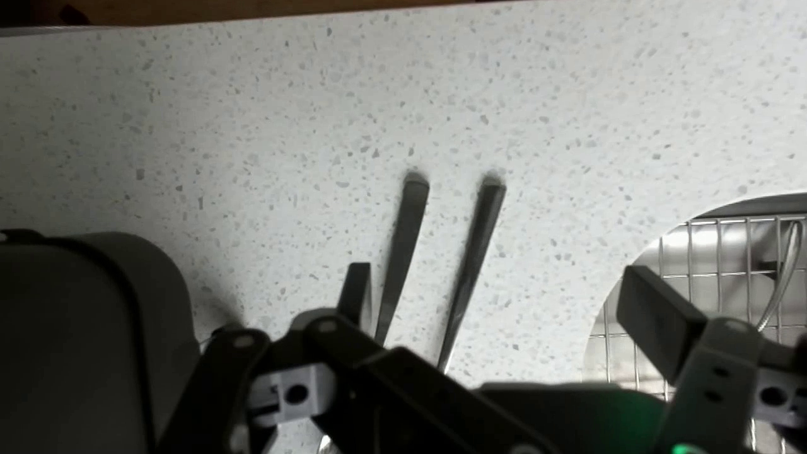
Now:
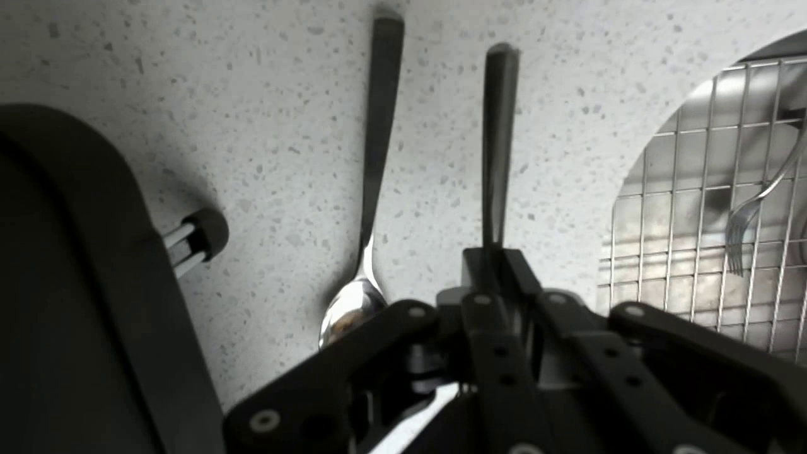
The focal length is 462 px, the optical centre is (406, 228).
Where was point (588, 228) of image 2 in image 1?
[567, 361]
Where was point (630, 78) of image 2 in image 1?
[593, 234]
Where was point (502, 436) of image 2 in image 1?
on the gripper
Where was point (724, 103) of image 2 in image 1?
[701, 252]
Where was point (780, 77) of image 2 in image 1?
[749, 233]
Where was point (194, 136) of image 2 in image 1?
[233, 260]
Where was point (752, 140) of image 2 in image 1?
[732, 287]
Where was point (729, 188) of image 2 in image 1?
hidden
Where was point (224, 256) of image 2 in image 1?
hidden
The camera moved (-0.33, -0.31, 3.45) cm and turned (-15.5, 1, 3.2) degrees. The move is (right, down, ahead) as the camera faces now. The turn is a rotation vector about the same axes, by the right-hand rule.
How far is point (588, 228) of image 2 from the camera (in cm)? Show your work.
In image 1: (567, 361)
Lens distortion: small
Without the rotation = (567, 361) rotated by (15.5, -1, -3.2) degrees = (556, 224)
Parallax in x = 556 - 588 = -32 px
Pixels from centre = 556 - 406 = 150 px
Depth = (focal length × move right - pixels from centre × move ahead) / parallax = (462 × (-0.33) - 150 × 3.45) / (-32) = (-152.46 - 517.5) / (-32) = -669.96 / (-32) = 20.9 cm
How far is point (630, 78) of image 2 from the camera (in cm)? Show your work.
In image 1: (593, 234)
Lens distortion: small
Without the rotation = (593, 234) rotated by (15.5, -1, -3.2) degrees = (587, 96)
Parallax in x = 587 - 630 = -43 px
Pixels from centre = 587 - 406 = 181 px
Depth = (focal length × move right - pixels from centre × move ahead) / parallax = (462 × (-0.33) - 181 × 3.45) / (-43) = (-152.46 - 624.45) / (-43) = -776.91 / (-43) = 18.1 cm
